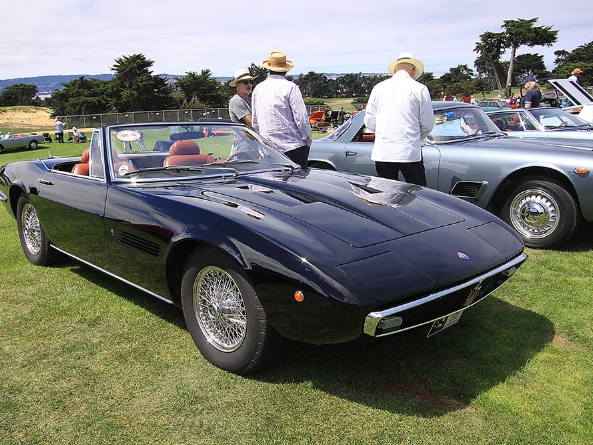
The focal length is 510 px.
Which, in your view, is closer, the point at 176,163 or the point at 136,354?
the point at 136,354

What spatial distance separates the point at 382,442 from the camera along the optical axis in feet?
7.14

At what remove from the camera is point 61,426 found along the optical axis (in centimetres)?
233

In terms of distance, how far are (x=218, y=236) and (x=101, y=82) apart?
239ft

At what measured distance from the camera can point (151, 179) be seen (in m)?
3.44

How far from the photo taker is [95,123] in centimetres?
3982

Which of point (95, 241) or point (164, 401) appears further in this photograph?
point (95, 241)

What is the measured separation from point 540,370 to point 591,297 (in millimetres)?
1405

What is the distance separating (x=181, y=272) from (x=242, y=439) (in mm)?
1081

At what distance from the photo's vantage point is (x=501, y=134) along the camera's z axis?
6247mm

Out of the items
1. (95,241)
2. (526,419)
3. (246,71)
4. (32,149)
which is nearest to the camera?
(526,419)

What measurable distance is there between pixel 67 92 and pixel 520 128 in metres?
67.5

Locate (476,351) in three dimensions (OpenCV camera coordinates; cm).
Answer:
(105, 75, 296)

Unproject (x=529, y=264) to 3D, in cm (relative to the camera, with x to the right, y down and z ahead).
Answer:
(214, 39, 466)

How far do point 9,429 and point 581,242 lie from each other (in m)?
5.35

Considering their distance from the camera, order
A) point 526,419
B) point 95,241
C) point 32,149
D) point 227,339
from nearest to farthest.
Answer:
point 526,419 < point 227,339 < point 95,241 < point 32,149

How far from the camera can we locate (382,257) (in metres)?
2.41

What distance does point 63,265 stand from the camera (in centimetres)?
469

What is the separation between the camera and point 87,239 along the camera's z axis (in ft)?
11.9

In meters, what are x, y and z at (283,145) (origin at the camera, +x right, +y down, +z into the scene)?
(-0.14, -0.82, 5.35)

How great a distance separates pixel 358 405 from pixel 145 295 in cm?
209

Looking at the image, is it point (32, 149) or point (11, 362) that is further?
point (32, 149)

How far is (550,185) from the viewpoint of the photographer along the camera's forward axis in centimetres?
505
